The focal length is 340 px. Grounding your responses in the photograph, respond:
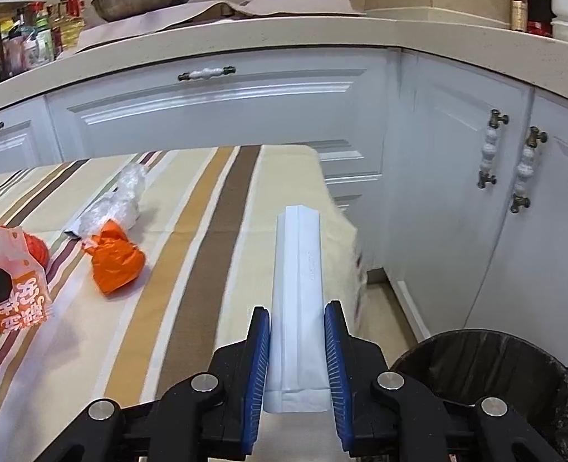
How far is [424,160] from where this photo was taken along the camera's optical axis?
648 mm

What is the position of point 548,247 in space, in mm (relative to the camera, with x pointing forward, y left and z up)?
(331, -327, -20)

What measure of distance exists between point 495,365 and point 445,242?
11.62 inches

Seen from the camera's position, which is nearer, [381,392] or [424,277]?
[381,392]

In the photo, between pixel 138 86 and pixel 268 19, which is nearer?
pixel 268 19

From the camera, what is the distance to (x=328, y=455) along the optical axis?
0.421ft

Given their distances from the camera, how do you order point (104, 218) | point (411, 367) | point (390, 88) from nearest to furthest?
1. point (104, 218)
2. point (411, 367)
3. point (390, 88)

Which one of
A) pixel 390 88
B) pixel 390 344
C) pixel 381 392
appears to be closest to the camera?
pixel 381 392

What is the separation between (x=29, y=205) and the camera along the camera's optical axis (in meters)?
0.363

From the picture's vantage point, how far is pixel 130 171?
28.0cm

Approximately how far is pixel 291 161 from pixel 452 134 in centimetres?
31.8

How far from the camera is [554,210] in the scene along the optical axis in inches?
12.42

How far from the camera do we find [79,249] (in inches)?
10.65

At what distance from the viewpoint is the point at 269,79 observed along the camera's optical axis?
0.659 meters

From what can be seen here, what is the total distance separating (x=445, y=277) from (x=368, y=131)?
36.9 centimetres

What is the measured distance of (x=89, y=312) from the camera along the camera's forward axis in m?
0.207

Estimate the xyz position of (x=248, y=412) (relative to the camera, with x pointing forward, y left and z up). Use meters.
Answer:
(0.070, 0.008, -0.041)

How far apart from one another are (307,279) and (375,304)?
0.914m

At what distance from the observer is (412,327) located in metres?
0.777

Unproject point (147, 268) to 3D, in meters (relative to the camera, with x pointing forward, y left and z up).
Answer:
(0.247, 0.105, -0.028)

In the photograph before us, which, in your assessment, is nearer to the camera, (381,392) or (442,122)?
(381,392)

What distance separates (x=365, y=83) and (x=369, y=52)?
71 mm

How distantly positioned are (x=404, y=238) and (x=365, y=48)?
453 millimetres
